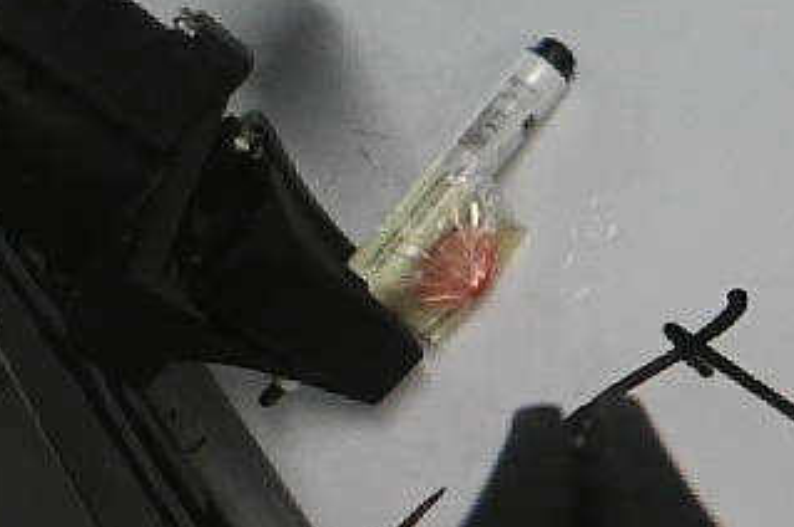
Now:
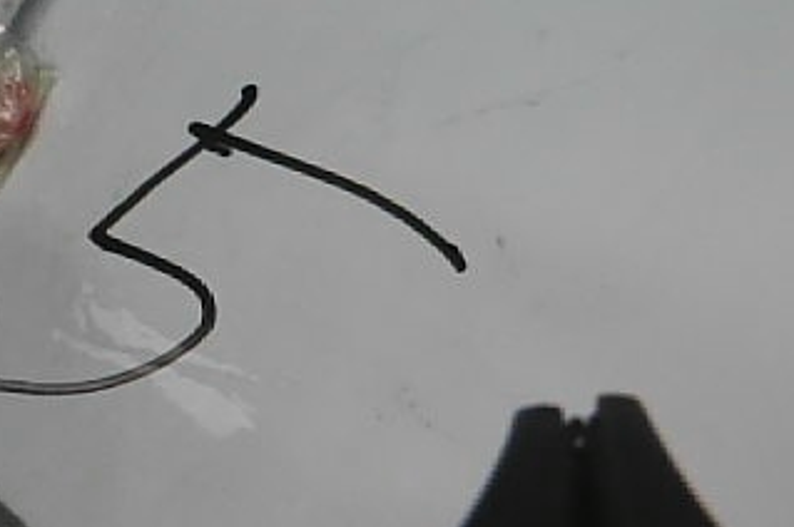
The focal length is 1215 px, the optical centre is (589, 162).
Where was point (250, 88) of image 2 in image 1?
[738, 293]
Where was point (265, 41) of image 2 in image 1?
[760, 234]
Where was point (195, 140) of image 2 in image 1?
[671, 346]
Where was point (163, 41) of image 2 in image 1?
[639, 208]
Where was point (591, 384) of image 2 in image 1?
out of view
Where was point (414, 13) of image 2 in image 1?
out of view
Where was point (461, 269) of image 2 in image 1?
out of view
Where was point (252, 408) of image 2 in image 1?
out of view
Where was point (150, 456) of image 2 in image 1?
out of view
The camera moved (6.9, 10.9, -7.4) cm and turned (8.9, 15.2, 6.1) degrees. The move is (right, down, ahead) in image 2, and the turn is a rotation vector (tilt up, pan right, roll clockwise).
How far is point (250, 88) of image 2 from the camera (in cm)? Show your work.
In image 1: (738, 293)
Lens distortion: small
Without the rotation = (738, 293) rotated by (-8.9, -15.2, -6.1) degrees = (437, 490)
Parallax in y = 490 - 88 = 402 px
Pixels from centre = 490 - 162 = 328 px
Depth = (focal length * move down - pixels from centre * move ahead) / parallax = (1215 * 10.9 - 328 * (-7.4)) / 402 = (13243.5 - (-2427.2)) / 402 = 15670.7 / 402 = 39.0 cm
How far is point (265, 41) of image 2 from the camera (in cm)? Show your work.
In image 1: (760, 234)
Lens distortion: small
Without the rotation = (760, 234) rotated by (-8.9, -15.2, -6.1) degrees = (453, 425)
Parallax in y = 425 - 41 = 384 px
Pixels from centre = 425 - 162 = 263 px
Depth = (focal length * move down - pixels from centre * move ahead) / parallax = (1215 * 10.9 - 263 * (-7.4)) / 384 = (13243.5 - (-1946.2)) / 384 = 15189.7 / 384 = 39.6 cm
